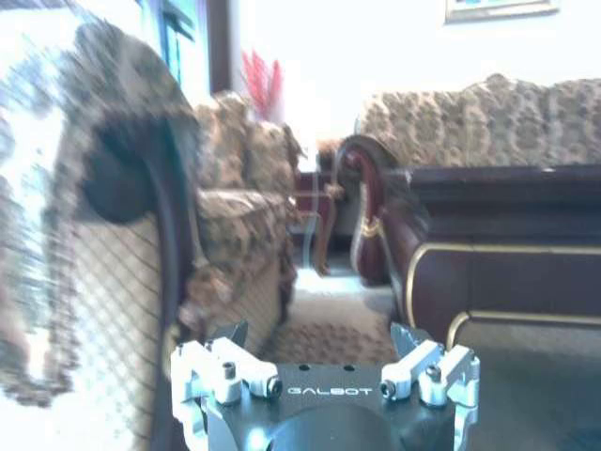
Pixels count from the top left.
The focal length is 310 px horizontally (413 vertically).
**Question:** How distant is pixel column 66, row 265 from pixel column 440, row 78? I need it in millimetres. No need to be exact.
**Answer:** 2696

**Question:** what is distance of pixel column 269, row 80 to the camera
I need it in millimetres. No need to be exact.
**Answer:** 2662

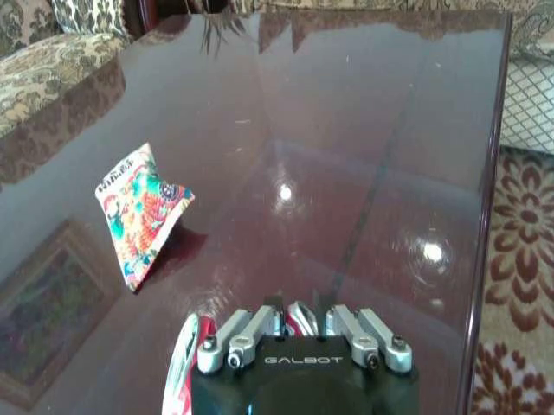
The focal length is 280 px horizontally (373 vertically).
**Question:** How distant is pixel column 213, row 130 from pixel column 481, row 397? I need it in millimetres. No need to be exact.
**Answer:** 712

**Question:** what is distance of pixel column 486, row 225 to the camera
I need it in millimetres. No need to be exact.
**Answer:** 252

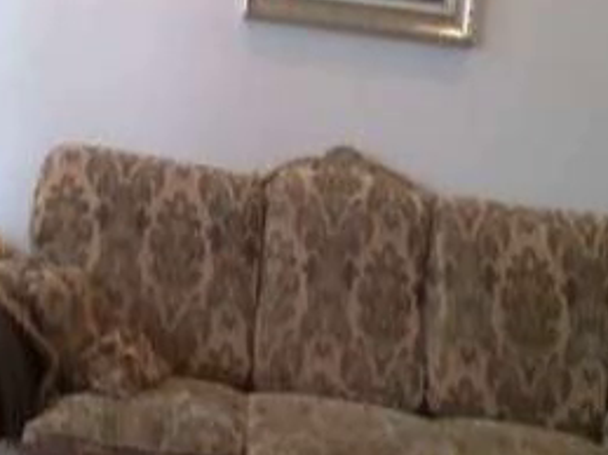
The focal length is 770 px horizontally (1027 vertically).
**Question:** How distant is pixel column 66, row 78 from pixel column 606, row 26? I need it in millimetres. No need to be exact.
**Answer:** 1907

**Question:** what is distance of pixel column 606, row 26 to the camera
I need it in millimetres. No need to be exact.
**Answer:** 2804

